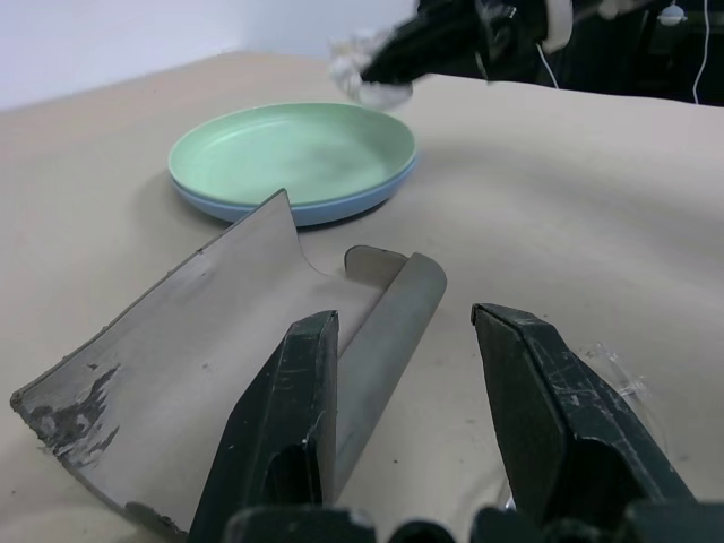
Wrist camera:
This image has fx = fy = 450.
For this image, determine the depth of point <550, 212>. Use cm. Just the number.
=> 30.3
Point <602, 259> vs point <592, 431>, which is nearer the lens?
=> point <592, 431>
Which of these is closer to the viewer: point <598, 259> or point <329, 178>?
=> point <598, 259>
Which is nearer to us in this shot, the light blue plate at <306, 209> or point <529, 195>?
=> light blue plate at <306, 209>
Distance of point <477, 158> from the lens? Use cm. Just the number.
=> 36.8
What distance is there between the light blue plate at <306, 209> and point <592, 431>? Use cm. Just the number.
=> 23.2
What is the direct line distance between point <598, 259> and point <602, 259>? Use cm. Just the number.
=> 0.2
